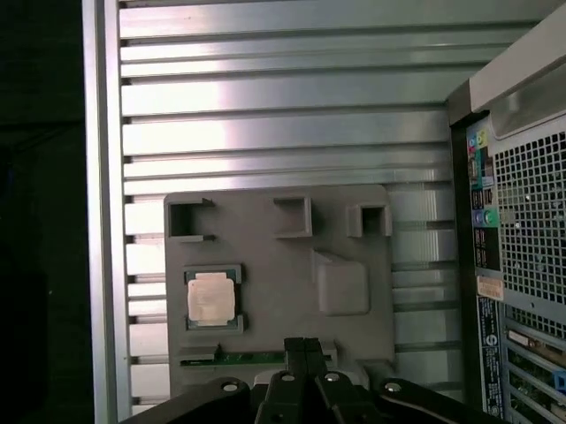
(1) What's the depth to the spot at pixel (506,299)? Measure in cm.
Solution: 28.2 centimeters
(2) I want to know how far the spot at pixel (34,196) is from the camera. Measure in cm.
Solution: 119.5 centimeters
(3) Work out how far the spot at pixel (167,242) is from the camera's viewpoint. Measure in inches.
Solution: 13.4 inches
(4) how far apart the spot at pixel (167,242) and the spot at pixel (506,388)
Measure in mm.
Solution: 346 millimeters
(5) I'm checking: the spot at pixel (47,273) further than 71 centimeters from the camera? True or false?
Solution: True
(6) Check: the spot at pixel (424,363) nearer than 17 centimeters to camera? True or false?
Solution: False
